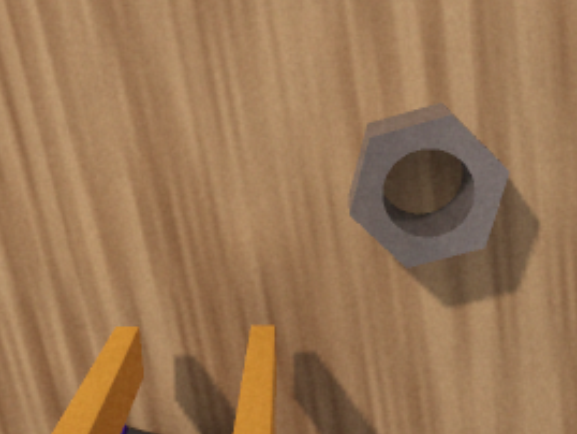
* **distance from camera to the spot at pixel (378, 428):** 19.2 centimeters.
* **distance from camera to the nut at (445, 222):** 16.1 centimeters.
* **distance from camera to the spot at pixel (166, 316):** 18.7 centimeters.
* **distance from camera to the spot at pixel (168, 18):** 16.1 centimeters.
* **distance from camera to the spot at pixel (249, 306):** 18.4 centimeters.
